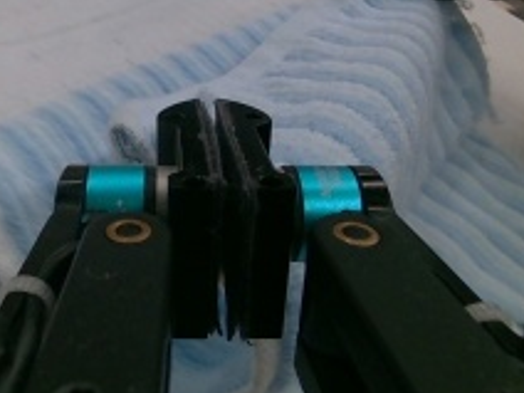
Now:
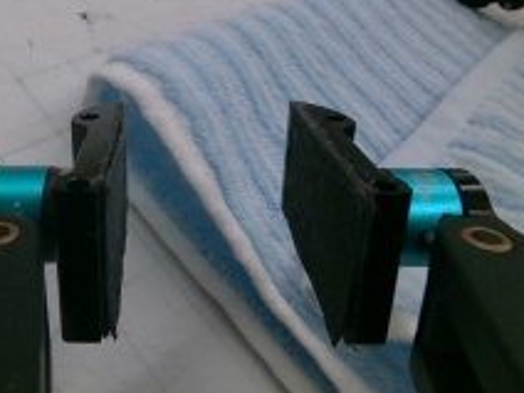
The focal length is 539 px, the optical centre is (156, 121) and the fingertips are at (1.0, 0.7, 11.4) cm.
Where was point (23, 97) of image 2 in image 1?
out of view
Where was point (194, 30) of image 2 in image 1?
[47, 105]
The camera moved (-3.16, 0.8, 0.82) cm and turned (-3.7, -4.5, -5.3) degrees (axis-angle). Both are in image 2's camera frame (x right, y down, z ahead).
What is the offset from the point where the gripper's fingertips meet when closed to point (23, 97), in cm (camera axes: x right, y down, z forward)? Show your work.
Match in image 1: out of view, so can't triangulate
Depth by eye ~ 16.3 cm
Right of the camera = (x - centre x) * depth / focal length = (23 - 156) * 16.3 / 539 = -4.0 cm
Down from the camera = (y - centre y) * depth / focal length = (97 - 121) * 16.3 / 539 = -0.7 cm
From the fingertips = (right, down, depth) - fingertips = (-4.0, -0.7, 16.3) - (1.0, 0.7, 11.4) = (-5.0, -1.4, 4.9) cm
Between the fingers? no
